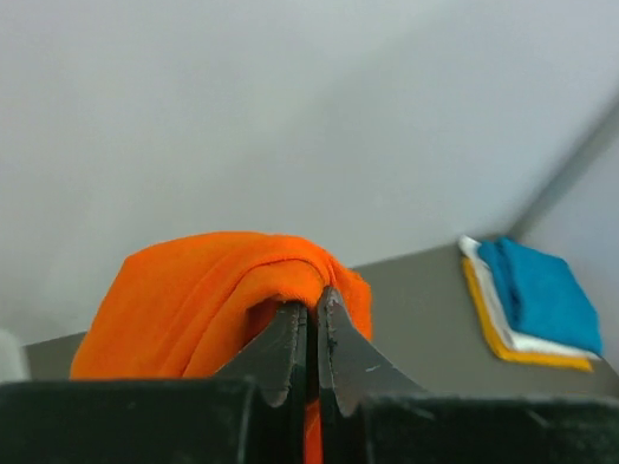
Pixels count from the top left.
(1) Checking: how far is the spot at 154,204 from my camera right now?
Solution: 50.3 cm
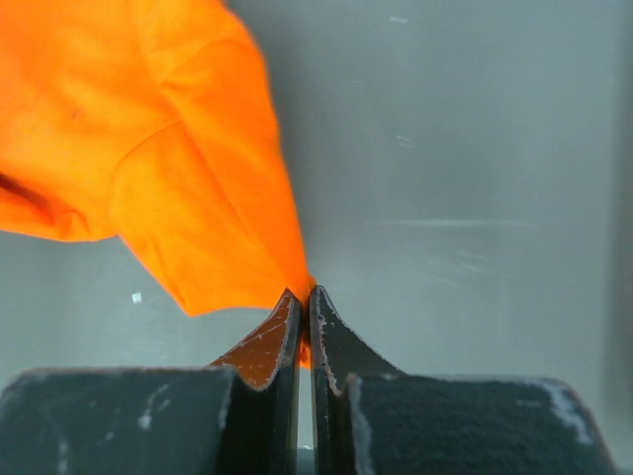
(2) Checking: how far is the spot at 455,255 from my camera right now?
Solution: 28.3 cm
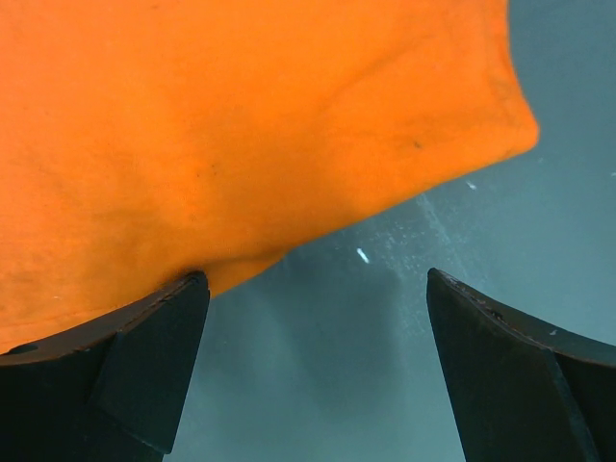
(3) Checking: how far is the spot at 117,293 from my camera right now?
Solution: 15.8 cm
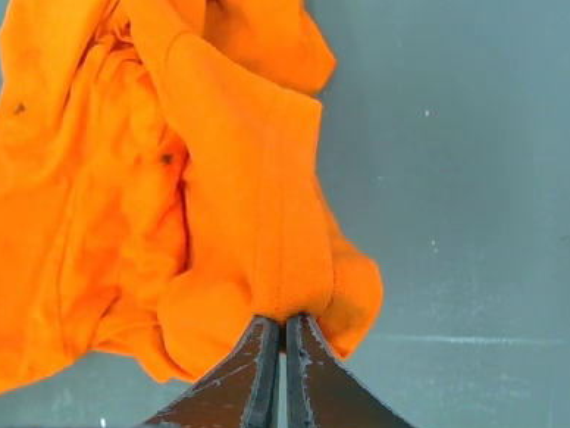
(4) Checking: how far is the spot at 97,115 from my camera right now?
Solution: 35.6 cm
